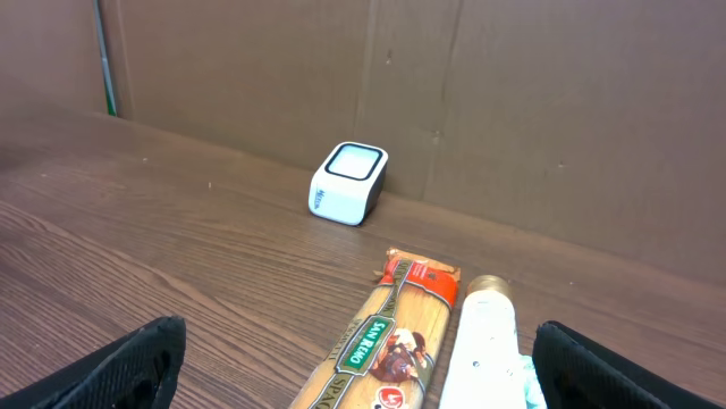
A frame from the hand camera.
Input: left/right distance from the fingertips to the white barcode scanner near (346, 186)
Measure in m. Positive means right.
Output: -0.022
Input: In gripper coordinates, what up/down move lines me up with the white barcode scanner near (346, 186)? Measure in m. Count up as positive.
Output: -0.128
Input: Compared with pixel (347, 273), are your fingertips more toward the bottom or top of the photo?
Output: bottom
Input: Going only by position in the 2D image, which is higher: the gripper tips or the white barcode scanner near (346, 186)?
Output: the white barcode scanner near (346, 186)
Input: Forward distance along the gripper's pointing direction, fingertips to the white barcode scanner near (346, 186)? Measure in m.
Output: 0.419
